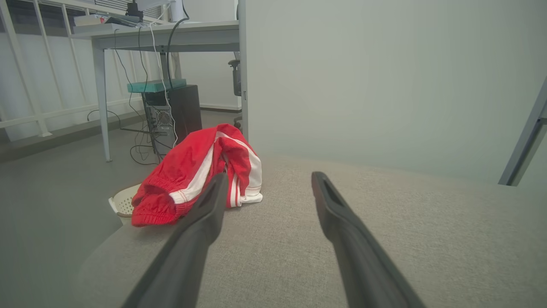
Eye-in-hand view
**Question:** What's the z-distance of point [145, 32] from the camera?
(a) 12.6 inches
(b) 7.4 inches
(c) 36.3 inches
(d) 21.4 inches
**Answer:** c

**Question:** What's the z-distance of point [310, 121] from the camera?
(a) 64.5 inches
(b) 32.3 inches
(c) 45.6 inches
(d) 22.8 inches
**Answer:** b

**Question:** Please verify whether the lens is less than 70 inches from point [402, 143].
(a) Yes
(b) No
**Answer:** a

